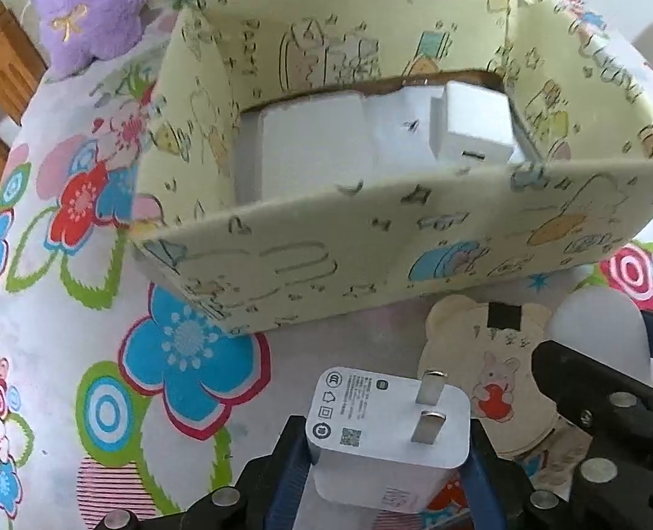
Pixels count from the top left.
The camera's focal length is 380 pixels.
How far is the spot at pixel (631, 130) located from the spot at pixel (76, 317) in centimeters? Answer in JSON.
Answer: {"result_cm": 30.5}
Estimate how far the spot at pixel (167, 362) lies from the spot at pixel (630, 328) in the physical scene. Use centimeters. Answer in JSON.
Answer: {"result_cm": 20.8}
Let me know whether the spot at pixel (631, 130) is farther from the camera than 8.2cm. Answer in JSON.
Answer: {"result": true}
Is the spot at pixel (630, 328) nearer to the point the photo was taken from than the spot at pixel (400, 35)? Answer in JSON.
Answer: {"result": true}
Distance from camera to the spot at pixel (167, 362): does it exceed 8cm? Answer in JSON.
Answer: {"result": true}
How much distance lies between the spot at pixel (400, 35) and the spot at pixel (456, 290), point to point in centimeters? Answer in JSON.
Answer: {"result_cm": 15.0}
